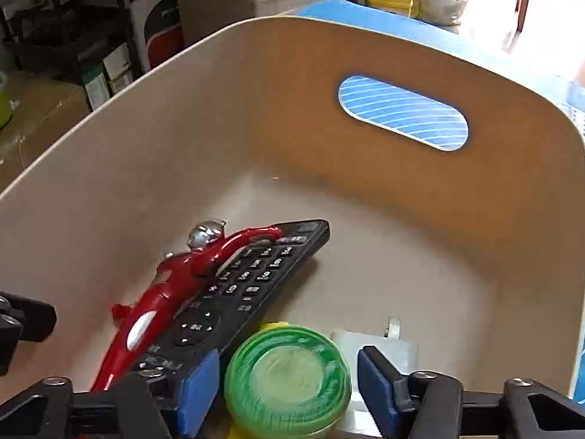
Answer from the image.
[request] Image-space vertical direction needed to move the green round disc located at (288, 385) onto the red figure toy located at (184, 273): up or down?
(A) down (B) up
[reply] (B) up
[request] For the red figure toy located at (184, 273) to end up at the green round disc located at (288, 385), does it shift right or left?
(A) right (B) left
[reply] (A) right
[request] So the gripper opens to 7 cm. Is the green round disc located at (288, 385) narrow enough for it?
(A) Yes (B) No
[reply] (A) Yes
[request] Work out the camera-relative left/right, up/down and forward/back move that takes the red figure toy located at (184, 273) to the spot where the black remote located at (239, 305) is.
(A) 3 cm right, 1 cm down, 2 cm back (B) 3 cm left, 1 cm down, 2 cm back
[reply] (A) 3 cm right, 1 cm down, 2 cm back
